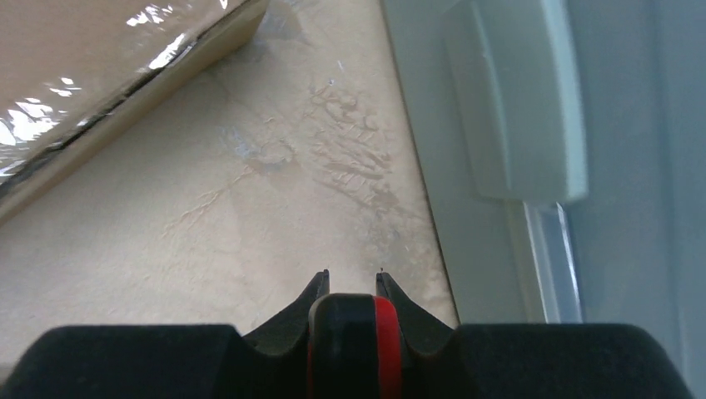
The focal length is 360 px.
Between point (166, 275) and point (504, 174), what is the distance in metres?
0.187

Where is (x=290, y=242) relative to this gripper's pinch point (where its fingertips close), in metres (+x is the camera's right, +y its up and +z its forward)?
(-0.043, 0.002, 0.083)

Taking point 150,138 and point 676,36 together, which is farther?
point 150,138

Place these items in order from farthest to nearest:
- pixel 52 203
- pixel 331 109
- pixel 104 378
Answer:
pixel 331 109
pixel 52 203
pixel 104 378

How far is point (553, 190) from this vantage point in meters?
0.138

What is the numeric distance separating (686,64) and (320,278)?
0.450 ft

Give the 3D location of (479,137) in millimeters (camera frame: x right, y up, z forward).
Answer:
(55, 31, 166)

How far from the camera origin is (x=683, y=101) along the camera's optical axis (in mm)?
117

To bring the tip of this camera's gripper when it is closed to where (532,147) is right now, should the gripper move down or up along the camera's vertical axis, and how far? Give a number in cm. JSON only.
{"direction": "up", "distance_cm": 4.8}

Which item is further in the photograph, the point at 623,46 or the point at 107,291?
the point at 107,291

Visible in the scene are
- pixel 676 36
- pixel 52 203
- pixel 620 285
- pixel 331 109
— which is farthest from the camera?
pixel 331 109

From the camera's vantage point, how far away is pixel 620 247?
0.494ft

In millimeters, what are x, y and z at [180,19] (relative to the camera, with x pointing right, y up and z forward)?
(-70, 72, 140)

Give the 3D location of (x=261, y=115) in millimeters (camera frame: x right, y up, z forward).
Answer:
(-59, 54, 217)

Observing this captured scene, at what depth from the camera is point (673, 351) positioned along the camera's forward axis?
0.148m

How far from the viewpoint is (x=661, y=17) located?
114 mm

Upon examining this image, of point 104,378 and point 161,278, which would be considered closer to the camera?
point 104,378

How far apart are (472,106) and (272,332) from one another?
13.3 cm

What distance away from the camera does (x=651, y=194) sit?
135 millimetres

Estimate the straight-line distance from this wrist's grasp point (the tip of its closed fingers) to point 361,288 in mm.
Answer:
112

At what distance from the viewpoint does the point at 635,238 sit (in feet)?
0.475

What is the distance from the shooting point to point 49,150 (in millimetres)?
129

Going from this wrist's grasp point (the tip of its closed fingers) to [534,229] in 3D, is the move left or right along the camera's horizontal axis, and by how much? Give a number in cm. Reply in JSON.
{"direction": "right", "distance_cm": 8.0}

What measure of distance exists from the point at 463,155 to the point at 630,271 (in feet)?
0.299

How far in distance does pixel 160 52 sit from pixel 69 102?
0.037m

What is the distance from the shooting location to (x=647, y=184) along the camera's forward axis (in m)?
0.135
